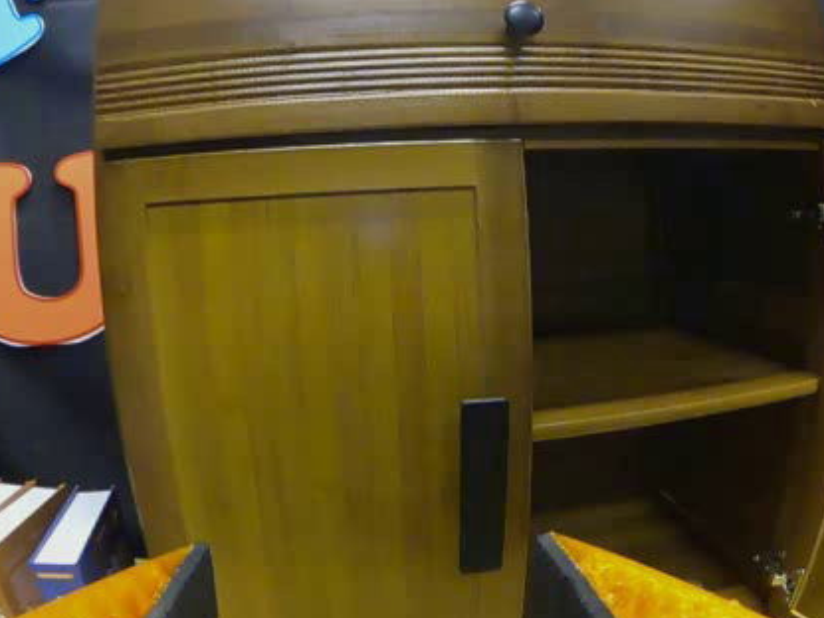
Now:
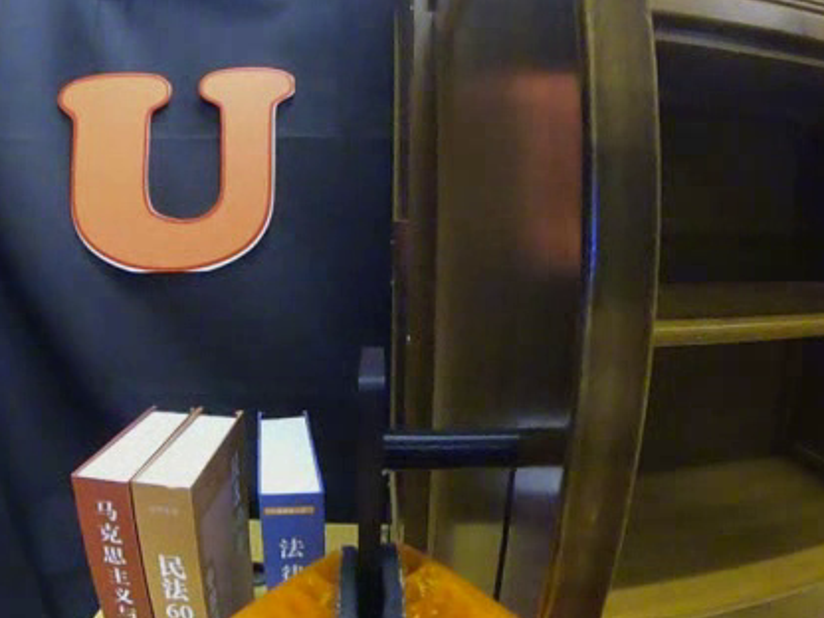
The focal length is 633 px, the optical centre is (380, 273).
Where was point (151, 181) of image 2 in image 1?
[21, 263]
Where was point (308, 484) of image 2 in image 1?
[70, 556]
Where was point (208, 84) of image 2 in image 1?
[62, 169]
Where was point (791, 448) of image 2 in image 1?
[656, 492]
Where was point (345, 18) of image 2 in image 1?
hidden
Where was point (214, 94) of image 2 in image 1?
[67, 178]
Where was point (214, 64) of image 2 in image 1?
[66, 148]
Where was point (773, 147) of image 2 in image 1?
[618, 188]
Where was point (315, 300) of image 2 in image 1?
hidden
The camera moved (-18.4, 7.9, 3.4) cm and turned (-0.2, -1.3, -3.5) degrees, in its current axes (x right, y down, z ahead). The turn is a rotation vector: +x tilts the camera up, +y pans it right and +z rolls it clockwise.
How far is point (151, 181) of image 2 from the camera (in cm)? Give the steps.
In image 1: (21, 263)
Lens distortion: too large to triangulate
Estimated depth ≈ 74.1 cm
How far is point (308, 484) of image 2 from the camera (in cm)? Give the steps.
In image 1: (70, 556)
Lens distortion: too large to triangulate
Estimated depth ≈ 34.4 cm
